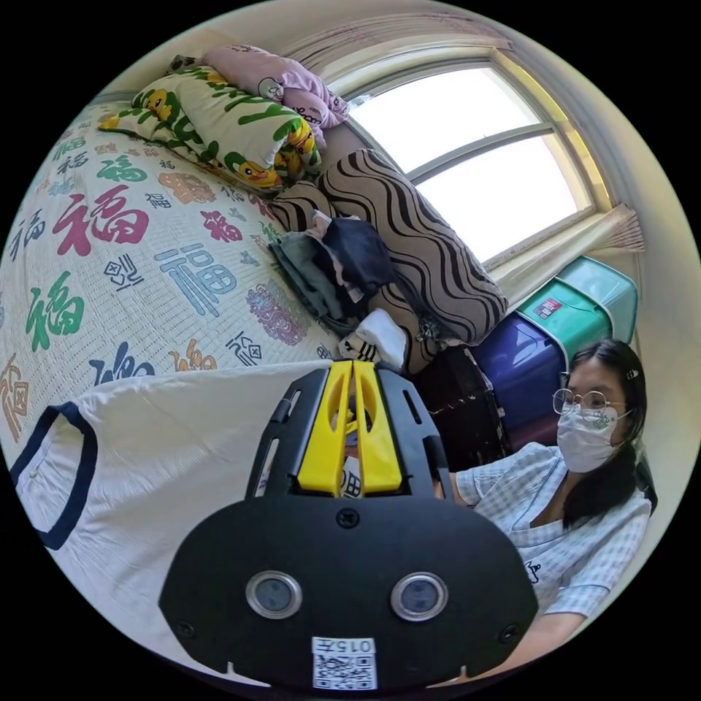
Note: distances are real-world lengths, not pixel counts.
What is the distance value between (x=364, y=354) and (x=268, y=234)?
55.6cm

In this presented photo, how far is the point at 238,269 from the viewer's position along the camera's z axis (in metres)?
0.431

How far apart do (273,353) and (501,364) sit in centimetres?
93.1

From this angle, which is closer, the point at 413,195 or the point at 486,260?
the point at 413,195

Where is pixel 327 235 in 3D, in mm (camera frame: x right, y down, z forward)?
(-74, -364, 545)

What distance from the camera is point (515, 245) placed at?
1.070 metres

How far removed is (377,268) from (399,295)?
325 millimetres

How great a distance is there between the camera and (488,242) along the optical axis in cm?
114.4

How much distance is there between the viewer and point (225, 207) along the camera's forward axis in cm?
47.4

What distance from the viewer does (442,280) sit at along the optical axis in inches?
33.78

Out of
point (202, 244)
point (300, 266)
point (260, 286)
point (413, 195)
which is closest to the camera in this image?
point (202, 244)

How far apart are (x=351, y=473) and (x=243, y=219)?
82.5 centimetres

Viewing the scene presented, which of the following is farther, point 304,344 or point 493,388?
point 493,388

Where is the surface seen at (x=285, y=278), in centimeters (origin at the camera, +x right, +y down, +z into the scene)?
(-21.1, -25.0, 59.8)

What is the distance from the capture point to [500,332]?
91.6cm

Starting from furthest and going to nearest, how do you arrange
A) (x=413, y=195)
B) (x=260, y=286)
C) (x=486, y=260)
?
(x=486, y=260), (x=413, y=195), (x=260, y=286)

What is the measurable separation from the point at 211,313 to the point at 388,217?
0.808 meters

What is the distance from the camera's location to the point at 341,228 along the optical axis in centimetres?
51.5

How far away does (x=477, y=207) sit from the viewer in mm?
1044

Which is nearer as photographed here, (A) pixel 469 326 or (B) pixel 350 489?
(B) pixel 350 489

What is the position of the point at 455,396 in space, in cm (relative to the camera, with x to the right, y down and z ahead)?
(43.0, 16.2, 78.8)

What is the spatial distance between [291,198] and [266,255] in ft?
1.348

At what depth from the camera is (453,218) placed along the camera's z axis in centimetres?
112.7
